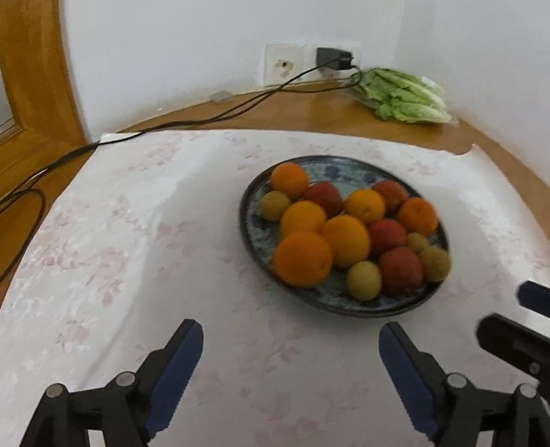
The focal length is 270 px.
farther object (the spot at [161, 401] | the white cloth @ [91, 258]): The white cloth @ [91, 258]
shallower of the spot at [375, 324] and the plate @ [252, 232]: The spot at [375, 324]
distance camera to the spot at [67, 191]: 257 mm
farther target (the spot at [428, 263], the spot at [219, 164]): The spot at [219, 164]
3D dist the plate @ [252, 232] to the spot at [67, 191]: 245 mm
